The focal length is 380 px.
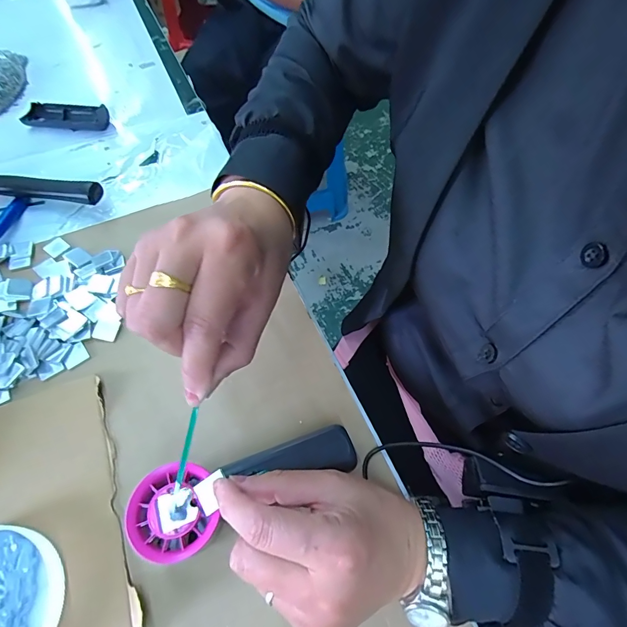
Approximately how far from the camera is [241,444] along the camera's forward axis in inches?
12.07

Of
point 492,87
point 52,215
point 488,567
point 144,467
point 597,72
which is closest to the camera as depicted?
point 597,72

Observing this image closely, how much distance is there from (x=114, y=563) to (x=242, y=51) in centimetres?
88.8

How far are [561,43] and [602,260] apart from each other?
0.292 ft

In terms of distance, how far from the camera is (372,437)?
0.317m

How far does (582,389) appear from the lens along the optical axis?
0.177m

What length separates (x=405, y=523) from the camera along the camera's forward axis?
0.235 m

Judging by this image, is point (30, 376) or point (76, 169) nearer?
point (30, 376)

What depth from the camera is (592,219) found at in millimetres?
163

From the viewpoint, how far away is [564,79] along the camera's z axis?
0.154 m

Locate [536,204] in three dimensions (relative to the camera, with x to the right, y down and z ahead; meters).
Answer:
(0.103, -0.050, 0.176)

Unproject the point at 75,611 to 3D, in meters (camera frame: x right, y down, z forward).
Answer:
(-0.160, 0.201, 0.255)

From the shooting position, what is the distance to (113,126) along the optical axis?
517 millimetres

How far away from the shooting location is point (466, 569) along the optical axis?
23.1 centimetres

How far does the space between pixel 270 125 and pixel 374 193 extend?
124.0 cm

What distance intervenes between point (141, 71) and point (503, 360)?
649 mm

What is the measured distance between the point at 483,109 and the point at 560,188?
51 mm

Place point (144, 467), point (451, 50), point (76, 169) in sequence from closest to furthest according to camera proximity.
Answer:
point (451, 50) → point (144, 467) → point (76, 169)

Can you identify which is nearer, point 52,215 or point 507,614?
point 507,614

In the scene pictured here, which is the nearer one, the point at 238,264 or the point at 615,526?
the point at 238,264

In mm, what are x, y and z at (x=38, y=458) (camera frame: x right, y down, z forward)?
(-216, 114, 297)

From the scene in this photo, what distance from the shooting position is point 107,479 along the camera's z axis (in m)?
0.294

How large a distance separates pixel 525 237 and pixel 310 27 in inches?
10.20
